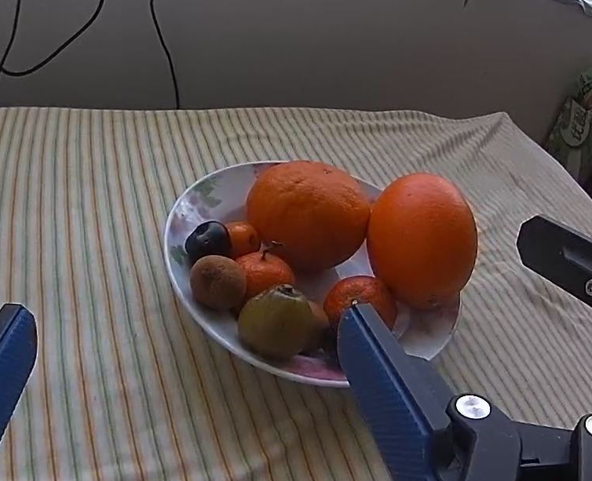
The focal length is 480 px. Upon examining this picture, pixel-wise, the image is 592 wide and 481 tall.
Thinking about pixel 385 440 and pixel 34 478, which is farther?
pixel 34 478

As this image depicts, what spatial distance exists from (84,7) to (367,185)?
0.348 meters

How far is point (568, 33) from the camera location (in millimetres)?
731

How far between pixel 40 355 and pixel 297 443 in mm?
131

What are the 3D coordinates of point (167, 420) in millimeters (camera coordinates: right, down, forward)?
(-56, 85, 208)

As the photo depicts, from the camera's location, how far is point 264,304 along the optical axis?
0.213 m

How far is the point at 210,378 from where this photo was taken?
23.0 centimetres

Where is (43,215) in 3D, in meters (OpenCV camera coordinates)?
(-0.160, -0.014, 0.278)

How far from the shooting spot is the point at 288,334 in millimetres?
211

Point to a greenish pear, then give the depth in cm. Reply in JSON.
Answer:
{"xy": [279, 321], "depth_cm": 21.0}

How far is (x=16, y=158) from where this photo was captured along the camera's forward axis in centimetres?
30.7

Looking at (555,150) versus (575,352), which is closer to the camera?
(575,352)

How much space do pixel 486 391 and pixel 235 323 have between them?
0.159 metres

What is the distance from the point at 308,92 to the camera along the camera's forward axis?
0.624 metres

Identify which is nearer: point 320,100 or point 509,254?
point 509,254

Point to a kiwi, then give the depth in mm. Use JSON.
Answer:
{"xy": [218, 282], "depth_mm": 221}

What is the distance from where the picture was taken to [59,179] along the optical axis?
30.5cm

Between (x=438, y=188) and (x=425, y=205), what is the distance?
0.051 ft

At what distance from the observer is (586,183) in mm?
862
